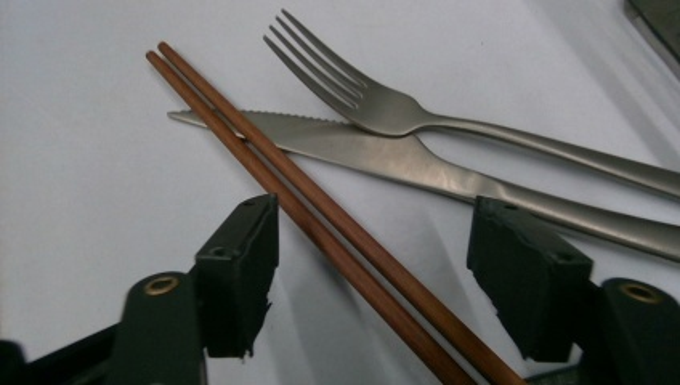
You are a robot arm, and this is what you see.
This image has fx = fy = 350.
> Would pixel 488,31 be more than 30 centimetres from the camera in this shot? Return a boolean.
False
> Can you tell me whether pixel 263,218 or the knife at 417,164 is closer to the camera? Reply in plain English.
Pixel 263,218, I think.
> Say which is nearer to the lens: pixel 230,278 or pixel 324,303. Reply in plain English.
pixel 230,278
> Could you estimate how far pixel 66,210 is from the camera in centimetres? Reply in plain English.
Close to 12.4 centimetres.
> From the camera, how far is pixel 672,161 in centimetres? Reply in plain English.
That's 12.7 centimetres.
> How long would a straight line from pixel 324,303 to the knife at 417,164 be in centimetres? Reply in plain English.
Close to 5.8 centimetres.
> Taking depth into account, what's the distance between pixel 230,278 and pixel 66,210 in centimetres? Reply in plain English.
The distance is about 9.9 centimetres.
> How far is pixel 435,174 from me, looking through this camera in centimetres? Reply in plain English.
The camera is 12.4 centimetres from pixel 435,174.
